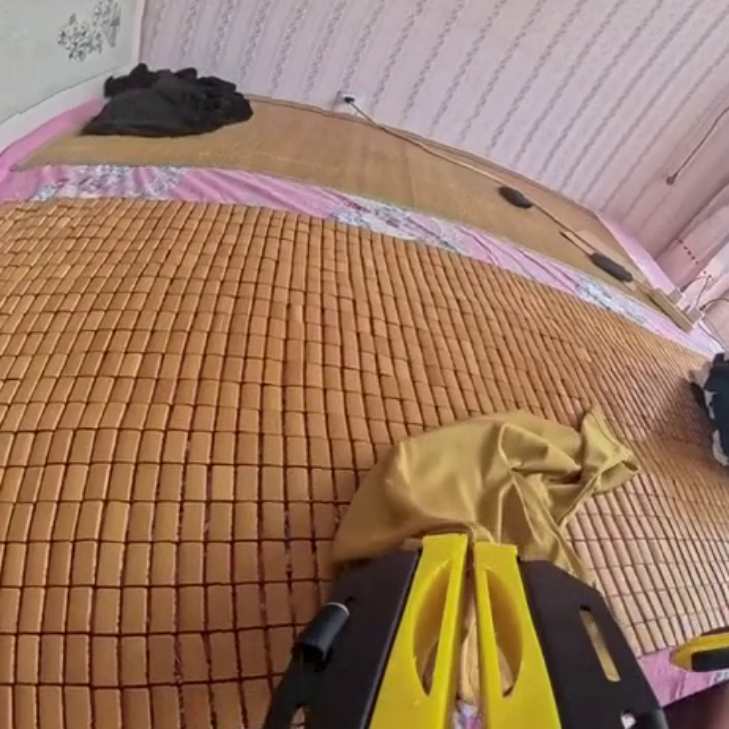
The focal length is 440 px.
<question>Find the depth of pixel (396, 158).</question>
<answer>138.9 centimeters, roughly.</answer>
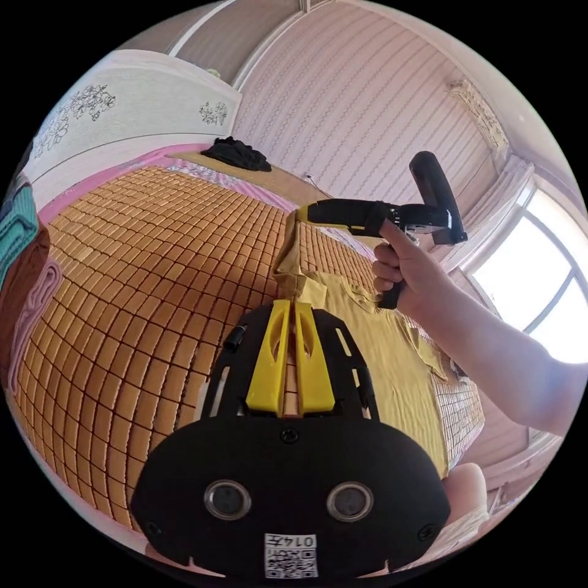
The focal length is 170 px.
<question>Find the depth of pixel (278, 228).</question>
<answer>48.6 centimeters, roughly.</answer>
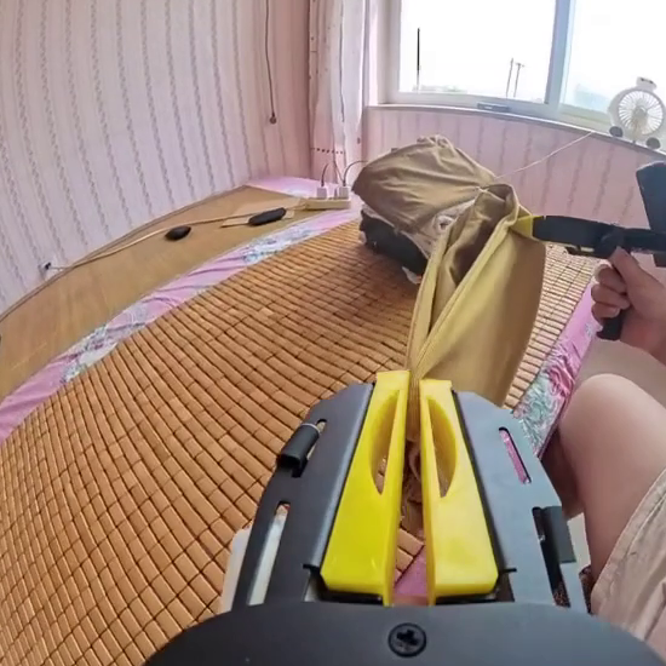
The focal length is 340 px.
<question>Find the depth of pixel (263, 262).</question>
<answer>102.6 centimeters, roughly.</answer>
